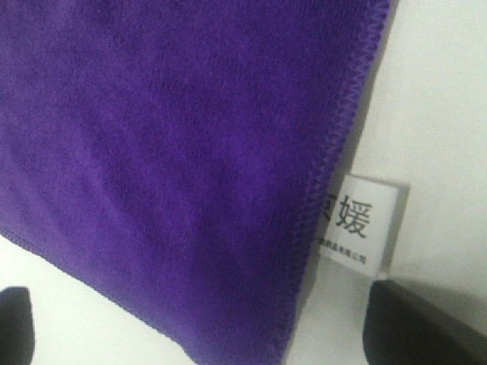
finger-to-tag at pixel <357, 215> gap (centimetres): 4.8
